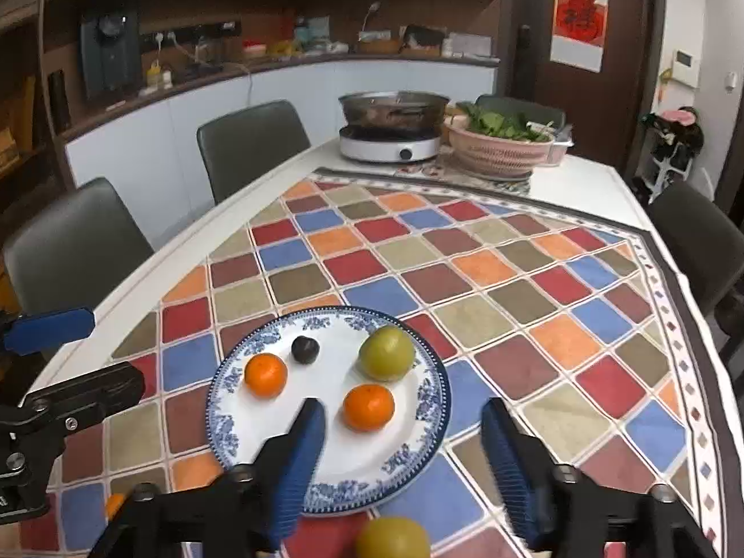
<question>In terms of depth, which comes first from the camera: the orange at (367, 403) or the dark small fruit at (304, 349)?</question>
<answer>The orange is nearer the lens.</answer>
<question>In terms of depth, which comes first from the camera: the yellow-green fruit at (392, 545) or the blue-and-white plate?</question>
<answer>The yellow-green fruit is nearer the lens.</answer>
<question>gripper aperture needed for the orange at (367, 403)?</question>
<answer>That'd be about 0.040 m.</answer>
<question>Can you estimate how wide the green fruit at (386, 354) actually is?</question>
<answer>roughly 0.049 m</answer>
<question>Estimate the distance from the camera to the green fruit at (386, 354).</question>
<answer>The camera is 0.294 m from the green fruit at (386, 354).</answer>
